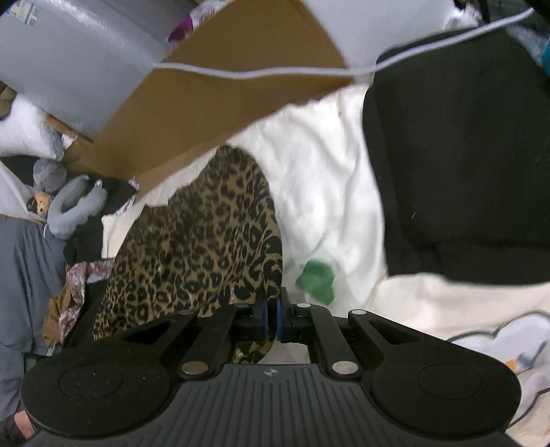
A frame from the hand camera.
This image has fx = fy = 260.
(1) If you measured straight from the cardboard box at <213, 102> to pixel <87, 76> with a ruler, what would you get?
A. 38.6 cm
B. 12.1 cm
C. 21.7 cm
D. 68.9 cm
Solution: A
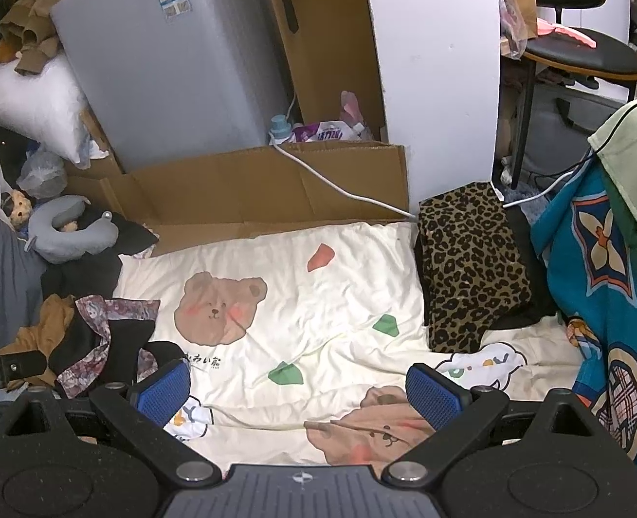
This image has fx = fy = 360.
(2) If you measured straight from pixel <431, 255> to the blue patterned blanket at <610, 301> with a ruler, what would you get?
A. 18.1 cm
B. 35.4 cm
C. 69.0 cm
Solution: B
